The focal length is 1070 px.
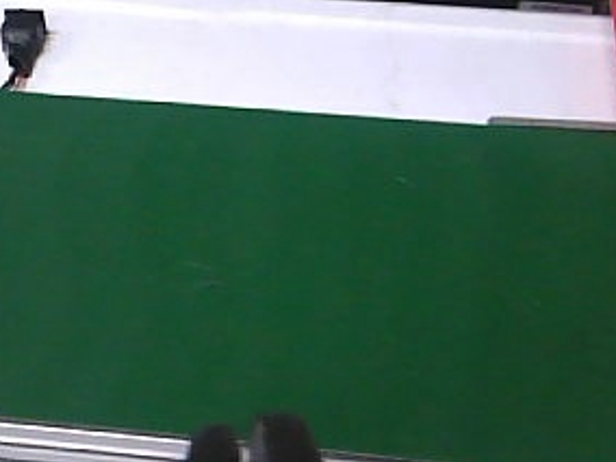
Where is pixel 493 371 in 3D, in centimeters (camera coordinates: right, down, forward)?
(5.7, 4.3, 33.5)

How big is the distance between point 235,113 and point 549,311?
0.461ft

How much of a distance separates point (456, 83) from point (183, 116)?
0.585 ft

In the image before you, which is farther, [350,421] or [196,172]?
[196,172]

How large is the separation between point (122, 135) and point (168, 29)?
175 mm

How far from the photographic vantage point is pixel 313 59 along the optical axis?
1.790 ft

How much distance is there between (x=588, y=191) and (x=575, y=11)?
0.717 feet

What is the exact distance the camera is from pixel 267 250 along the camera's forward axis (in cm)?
36.5

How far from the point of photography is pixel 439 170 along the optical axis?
1.289 ft

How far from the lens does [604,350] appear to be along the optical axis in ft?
1.121

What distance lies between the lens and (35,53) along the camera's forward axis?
54.1 cm

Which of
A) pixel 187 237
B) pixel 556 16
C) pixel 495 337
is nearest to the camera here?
pixel 495 337

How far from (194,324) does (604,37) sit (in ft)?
1.039

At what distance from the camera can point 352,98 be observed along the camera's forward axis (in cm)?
52.7

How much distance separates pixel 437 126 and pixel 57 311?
0.159 meters

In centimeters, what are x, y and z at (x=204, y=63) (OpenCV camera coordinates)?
(-5.3, -8.5, 54.2)

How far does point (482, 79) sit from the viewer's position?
538mm

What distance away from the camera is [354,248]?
1.204 feet

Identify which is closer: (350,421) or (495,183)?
(350,421)

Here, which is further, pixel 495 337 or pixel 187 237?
pixel 187 237

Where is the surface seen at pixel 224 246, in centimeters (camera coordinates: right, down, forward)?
(-2.9, 0.5, 36.6)

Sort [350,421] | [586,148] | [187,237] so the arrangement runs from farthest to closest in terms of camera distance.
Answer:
[586,148] > [187,237] > [350,421]

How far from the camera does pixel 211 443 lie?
10.7 cm
